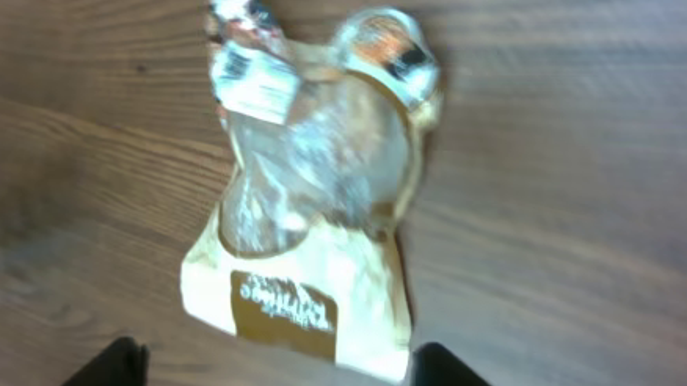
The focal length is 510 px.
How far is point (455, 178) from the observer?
0.938 feet

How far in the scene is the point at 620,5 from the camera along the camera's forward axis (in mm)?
245

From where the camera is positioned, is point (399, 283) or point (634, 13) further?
point (399, 283)

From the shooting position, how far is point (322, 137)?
10.99 inches

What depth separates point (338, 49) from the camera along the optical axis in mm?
269

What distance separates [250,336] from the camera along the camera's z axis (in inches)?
12.99

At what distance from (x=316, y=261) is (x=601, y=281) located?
148 mm

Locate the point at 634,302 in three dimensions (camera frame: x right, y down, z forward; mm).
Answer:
(145, 54, 271)

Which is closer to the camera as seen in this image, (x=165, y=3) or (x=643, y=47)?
(x=643, y=47)

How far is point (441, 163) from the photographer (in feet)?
0.94

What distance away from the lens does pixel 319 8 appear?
28.9 cm

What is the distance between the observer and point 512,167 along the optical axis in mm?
275

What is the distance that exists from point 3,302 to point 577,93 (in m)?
0.49

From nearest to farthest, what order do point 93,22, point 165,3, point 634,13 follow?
point 634,13 < point 165,3 < point 93,22

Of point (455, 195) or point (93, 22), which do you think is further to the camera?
point (93, 22)

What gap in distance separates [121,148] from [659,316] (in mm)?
343

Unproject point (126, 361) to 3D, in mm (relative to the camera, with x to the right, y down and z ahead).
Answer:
(-36, 28, 81)

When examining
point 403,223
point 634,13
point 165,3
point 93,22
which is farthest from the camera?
point 93,22

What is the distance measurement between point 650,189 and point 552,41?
0.08 metres

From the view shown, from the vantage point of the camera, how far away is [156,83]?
337 mm

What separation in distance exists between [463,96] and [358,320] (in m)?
0.14

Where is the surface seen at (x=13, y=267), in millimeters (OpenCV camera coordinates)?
(-296, 67, 428)

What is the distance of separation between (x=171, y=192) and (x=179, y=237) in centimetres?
3.4
